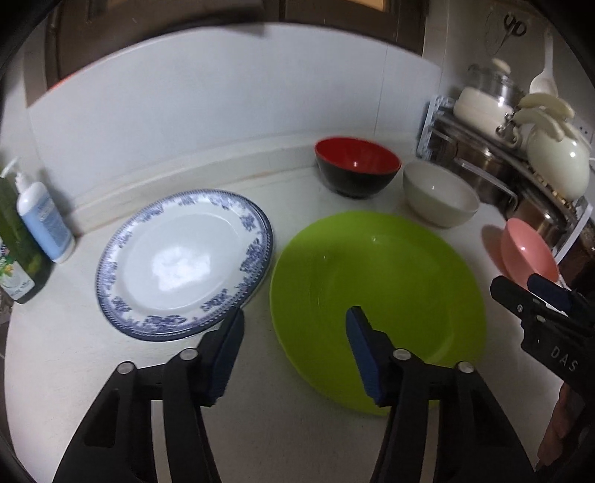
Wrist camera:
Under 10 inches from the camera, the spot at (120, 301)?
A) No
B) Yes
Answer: B
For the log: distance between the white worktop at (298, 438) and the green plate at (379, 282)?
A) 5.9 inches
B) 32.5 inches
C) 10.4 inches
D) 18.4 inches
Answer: A
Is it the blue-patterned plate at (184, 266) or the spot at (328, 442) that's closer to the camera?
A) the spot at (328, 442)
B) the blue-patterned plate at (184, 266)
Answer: A
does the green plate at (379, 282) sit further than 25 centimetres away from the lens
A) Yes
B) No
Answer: B
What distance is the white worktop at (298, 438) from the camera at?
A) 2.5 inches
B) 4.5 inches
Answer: B
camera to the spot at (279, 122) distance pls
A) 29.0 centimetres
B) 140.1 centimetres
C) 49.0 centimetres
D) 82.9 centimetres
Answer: A
